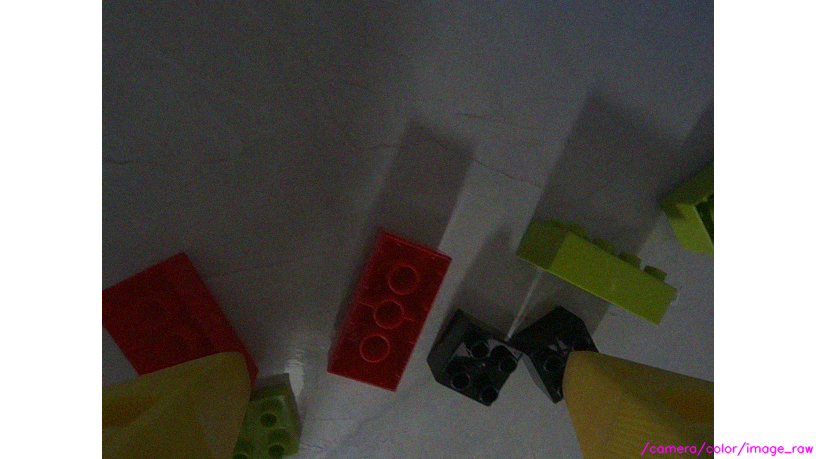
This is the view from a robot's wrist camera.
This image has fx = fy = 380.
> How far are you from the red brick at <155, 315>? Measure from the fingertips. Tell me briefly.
roughly 110 millimetres
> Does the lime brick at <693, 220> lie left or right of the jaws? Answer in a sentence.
I'd say right.
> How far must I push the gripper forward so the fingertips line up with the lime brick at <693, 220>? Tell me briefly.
About 94 millimetres along the axis.
